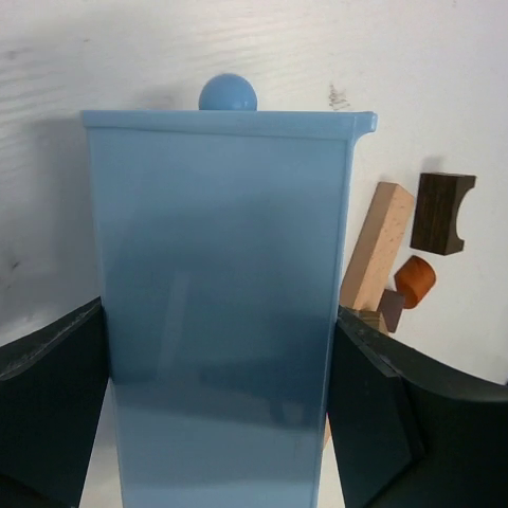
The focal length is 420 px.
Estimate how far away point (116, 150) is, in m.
0.11
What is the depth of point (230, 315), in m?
0.12
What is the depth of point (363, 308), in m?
0.29
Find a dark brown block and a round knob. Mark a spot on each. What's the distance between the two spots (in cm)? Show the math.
Dark brown block: pixel (441, 193), depth ≈ 30.6 cm
Round knob: pixel (228, 92), depth ≈ 11.7 cm
Gap in the image plane ≈ 15.8 cm
Depth gap = 30.6 - 11.7 = 18.9 cm
Straight-line distance = √(gap in the image plane² + depth gap²) = √(15.8² + 18.9²) = 24.6 cm
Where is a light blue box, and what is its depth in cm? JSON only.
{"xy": [220, 205], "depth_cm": 11.1}
